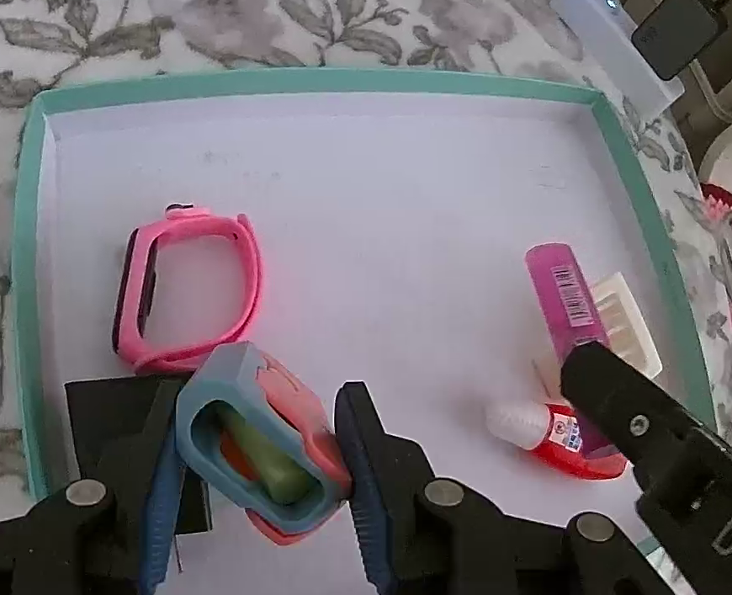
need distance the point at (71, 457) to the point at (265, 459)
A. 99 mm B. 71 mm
A
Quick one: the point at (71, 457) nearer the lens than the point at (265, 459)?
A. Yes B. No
B
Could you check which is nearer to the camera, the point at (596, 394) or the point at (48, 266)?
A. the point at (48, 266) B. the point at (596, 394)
B
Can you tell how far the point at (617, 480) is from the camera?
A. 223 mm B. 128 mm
A
